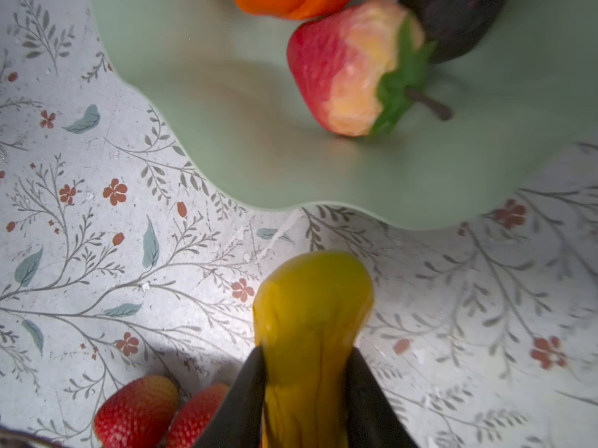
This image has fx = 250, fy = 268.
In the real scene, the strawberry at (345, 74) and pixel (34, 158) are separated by 0.218m, point to point.
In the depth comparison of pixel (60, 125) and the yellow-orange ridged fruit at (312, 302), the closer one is the yellow-orange ridged fruit at (312, 302).
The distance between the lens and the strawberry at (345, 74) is 0.094m.
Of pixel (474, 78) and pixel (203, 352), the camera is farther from pixel (203, 352).
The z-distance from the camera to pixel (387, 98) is 0.096m.
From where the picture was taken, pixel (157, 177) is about 0.167m away.
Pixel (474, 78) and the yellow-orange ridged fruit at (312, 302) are 0.133m apart.
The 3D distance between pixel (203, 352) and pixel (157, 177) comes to 0.111m.
